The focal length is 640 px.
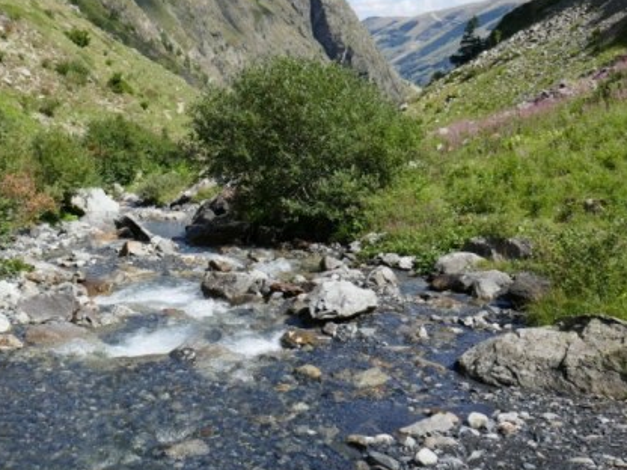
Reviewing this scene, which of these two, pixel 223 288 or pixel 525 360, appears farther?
pixel 223 288

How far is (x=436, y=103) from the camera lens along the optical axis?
50039mm

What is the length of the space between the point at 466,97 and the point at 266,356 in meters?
37.3

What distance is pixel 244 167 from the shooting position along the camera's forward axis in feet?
86.9

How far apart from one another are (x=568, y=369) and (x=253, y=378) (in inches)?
217

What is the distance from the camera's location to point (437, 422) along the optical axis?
10.1 meters

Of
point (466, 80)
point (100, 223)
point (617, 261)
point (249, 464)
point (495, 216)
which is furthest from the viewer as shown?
point (466, 80)

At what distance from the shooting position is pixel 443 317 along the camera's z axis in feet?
51.5

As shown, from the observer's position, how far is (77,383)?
11.5 meters

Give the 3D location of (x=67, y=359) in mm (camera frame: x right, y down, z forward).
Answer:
(-5155, 2606, 12689)

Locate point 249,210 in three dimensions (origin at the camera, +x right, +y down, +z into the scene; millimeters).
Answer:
(-2839, -1069, 27501)

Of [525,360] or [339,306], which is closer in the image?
[525,360]

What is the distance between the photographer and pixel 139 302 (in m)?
17.1

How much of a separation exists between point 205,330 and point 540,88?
108 ft

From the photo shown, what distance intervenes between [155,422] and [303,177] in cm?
1602

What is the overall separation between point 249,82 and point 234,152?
3327mm

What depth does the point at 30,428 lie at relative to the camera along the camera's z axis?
31.7ft

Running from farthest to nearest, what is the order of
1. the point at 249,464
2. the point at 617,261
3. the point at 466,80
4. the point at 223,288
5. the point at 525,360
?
the point at 466,80 > the point at 223,288 > the point at 617,261 > the point at 525,360 > the point at 249,464

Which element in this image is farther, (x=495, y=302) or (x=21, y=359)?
(x=495, y=302)

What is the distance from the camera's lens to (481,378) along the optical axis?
471 inches

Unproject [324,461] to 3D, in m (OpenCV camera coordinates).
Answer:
(0.14, 3.24, 9.12)

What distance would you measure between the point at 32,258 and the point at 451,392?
15.4m

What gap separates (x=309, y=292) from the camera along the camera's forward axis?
1658 centimetres
